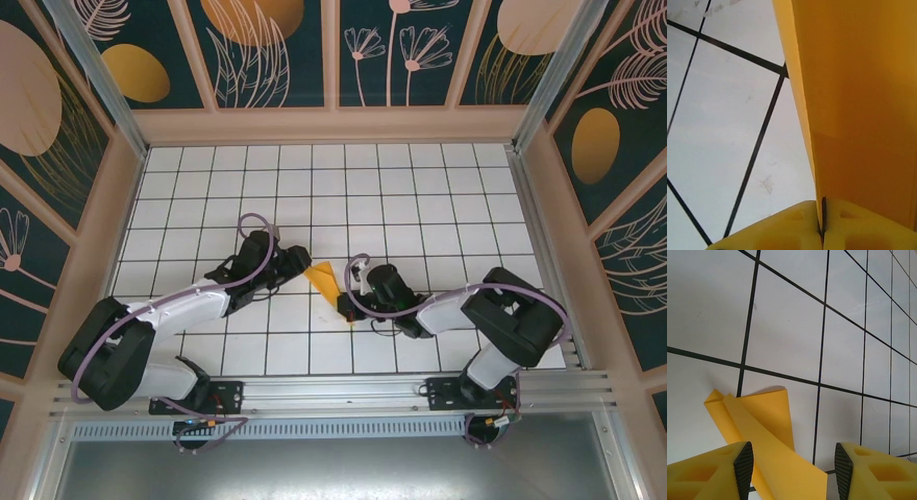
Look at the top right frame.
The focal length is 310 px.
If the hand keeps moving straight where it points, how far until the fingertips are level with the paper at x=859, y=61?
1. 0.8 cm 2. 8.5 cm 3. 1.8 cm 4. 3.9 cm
4
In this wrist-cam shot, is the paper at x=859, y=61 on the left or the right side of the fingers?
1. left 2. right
2
